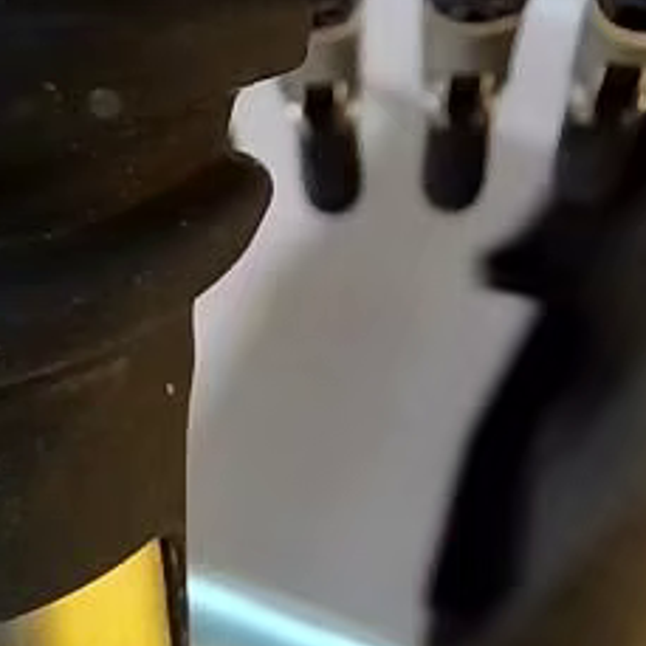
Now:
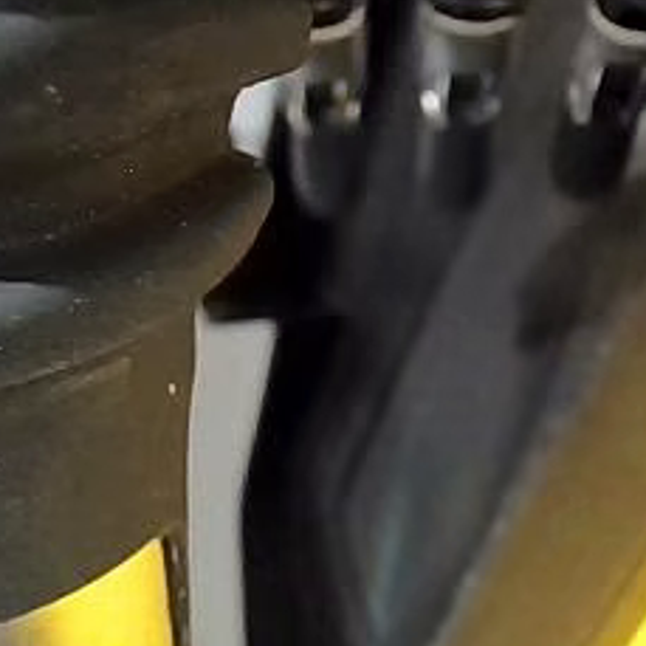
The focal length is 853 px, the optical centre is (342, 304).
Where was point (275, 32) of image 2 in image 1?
on the gripper
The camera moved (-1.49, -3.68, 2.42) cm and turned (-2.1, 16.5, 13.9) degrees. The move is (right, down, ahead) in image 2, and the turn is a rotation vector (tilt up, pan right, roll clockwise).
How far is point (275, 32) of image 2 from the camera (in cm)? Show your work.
Match in image 1: it moves with the camera, so can't triangulate
Depth ≈ 6.1 cm
